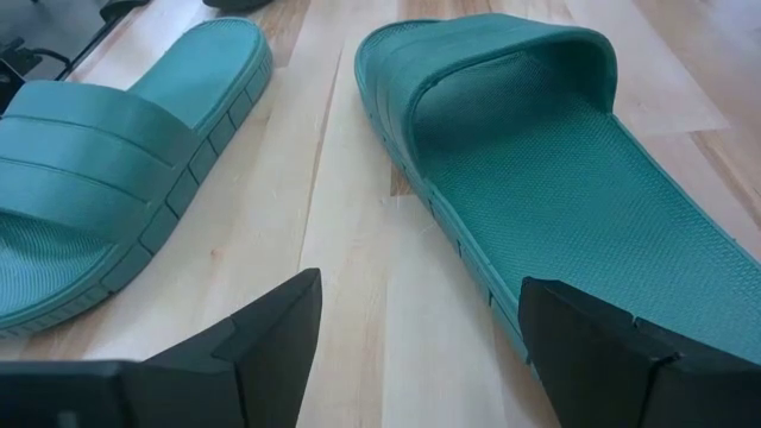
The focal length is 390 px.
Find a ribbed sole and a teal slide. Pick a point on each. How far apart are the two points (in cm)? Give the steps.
Ribbed sole: at (120, 275), depth ≈ 19.2 cm
Teal slide: at (109, 150), depth ≈ 19.0 cm
Gap in the image plane ≈ 6.2 cm
Depth gap = 19.2 - 19.0 = 0.2 cm
Distance = sqrt(gap in the image plane^2 + depth gap^2) = sqrt(6.2^2 + 0.2^2) = 6.2 cm
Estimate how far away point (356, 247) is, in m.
0.189
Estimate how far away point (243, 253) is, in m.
0.199
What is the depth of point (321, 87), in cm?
28.2
